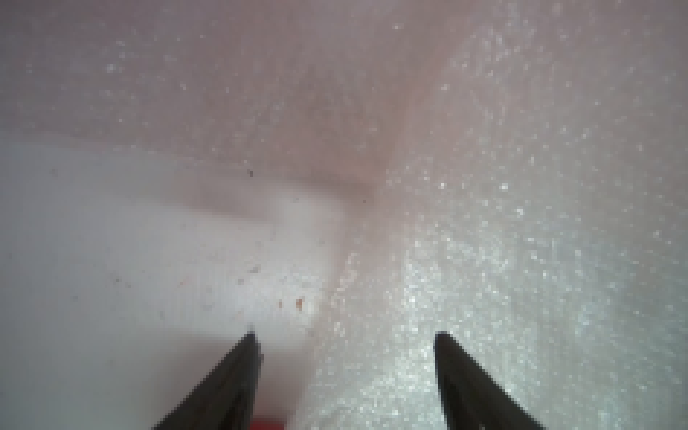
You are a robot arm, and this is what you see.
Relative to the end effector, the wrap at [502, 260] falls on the right.
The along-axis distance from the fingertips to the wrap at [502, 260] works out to sixty-two millimetres.
